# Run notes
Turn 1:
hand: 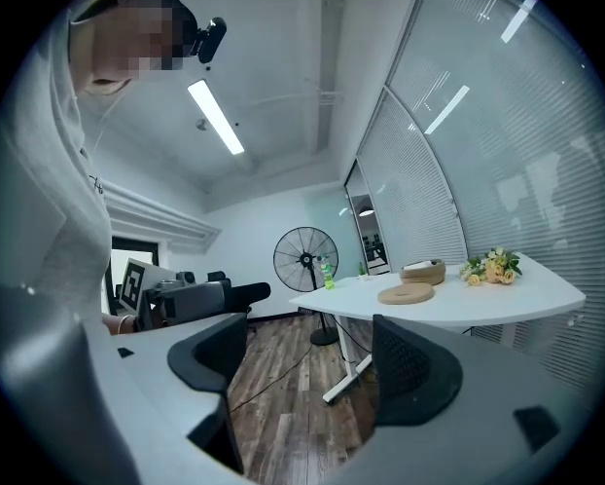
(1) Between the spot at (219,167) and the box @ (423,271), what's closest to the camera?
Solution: The box @ (423,271).
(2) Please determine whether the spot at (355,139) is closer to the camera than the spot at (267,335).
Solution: Yes.
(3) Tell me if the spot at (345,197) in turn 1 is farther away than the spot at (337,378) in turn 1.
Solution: Yes.
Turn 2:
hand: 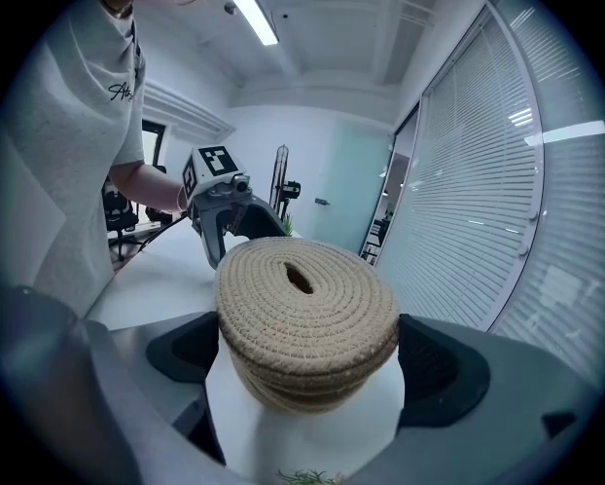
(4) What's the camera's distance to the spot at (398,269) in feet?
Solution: Approx. 3.0 ft.
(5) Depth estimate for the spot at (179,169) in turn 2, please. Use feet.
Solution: Approx. 6.5 ft.
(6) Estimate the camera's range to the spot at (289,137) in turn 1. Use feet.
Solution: Approx. 8.5 ft.
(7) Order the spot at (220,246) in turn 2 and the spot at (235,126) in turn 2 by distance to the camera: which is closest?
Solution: The spot at (220,246) in turn 2.
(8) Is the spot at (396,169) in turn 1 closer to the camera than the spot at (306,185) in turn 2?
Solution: Yes.
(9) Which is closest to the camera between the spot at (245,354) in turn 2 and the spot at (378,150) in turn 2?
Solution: The spot at (245,354) in turn 2.
